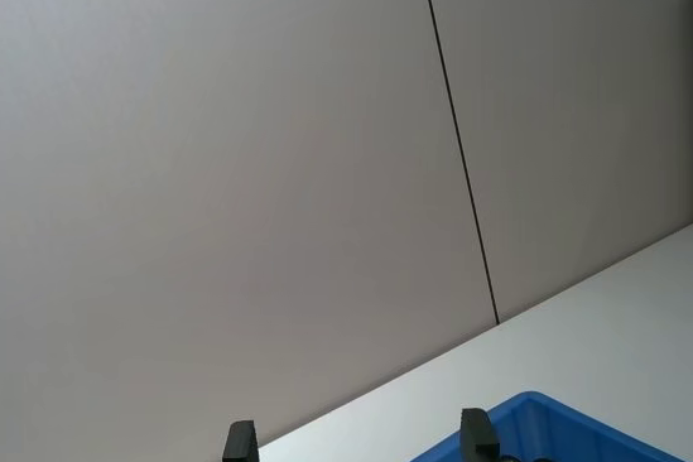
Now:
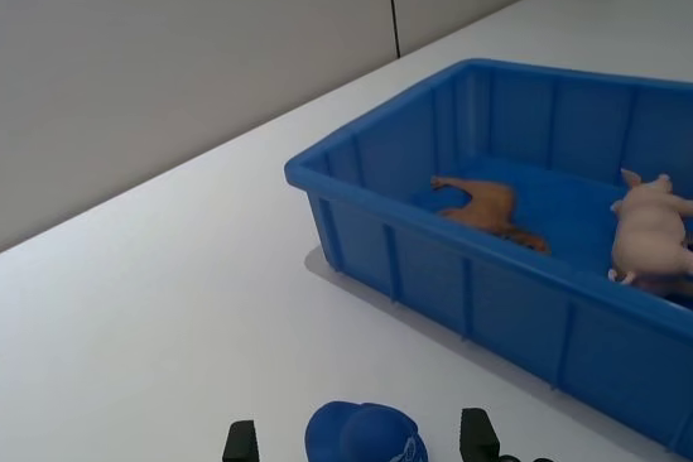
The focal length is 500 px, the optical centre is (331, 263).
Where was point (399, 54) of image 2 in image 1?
[498, 321]
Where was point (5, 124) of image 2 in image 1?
[185, 403]
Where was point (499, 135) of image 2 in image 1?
[560, 457]
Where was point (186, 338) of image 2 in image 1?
out of view
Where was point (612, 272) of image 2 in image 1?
out of view
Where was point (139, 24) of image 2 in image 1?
[283, 328]
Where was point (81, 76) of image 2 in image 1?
[239, 366]
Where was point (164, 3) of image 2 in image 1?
[302, 311]
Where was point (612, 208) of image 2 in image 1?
out of view
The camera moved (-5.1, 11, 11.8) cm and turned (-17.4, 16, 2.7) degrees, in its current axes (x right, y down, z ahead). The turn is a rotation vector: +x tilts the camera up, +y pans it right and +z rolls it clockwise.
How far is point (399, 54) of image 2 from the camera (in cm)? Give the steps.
Match in image 1: (498, 321)
Lens distortion: small
With the camera's turn undone = (498, 321) rotated by (17.4, -16, -2.7) degrees = (352, 163)
Parallax in y = 163 - 54 = 109 px
Pixels from centre = 163 - 263 = -100 px
Depth = (focal length × move down - pixels from centre × move ahead) / parallax = (500 × 11 - (-100) × 11.8) / 109 = (5500 - (-1180)) / 109 = 6680 / 109 = 61.3 cm
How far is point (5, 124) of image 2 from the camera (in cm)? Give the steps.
Match in image 1: (185, 403)
Lens distortion: small
With the camera's turn undone = (185, 403) rotated by (17.4, -16, -2.7) degrees = (29, 265)
Parallax in y = 265 - 124 = 141 px
Pixels from centre = 265 - 263 = 2 px
Depth = (focal length × move down - pixels from centre × move ahead) / parallax = (500 × 11 - 2 × 11.8) / 141 = (5500 - 23.6) / 141 = 5476.4 / 141 = 38.8 cm
